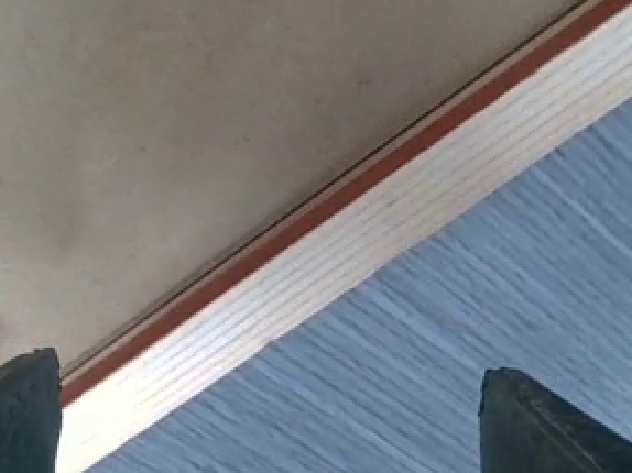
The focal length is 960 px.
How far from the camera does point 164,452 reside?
0.693 ft

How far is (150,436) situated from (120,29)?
93 mm

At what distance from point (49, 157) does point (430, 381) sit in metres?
0.10

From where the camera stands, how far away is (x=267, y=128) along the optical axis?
17.2 cm

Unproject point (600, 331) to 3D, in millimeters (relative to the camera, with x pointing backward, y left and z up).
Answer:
(-207, -61, -21)

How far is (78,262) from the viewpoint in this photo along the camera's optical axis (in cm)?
18.3

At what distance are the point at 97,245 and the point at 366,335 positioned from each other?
5.9cm

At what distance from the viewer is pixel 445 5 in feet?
0.54

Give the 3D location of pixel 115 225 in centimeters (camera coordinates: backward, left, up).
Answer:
(-18.0, 3.8, 0.2)

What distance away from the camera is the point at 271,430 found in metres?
0.21

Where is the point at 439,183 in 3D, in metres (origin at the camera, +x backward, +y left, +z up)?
(-0.176, -0.022, 0.009)

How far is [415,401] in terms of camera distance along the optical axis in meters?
0.21

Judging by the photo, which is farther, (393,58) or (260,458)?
(260,458)

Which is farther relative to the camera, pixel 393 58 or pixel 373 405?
pixel 373 405

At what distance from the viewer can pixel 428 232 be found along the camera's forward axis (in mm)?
181

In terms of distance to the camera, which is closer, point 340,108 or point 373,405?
point 340,108

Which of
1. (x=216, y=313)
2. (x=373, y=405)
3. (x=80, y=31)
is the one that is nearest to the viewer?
(x=80, y=31)

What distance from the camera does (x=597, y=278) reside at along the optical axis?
20.0 cm

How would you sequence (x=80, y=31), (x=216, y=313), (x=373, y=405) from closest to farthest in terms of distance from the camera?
(x=80, y=31) < (x=216, y=313) < (x=373, y=405)

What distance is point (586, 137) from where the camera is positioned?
0.598 ft

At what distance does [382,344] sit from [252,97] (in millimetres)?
63

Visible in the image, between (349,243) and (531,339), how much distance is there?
0.05m

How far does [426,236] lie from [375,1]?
1.79 inches
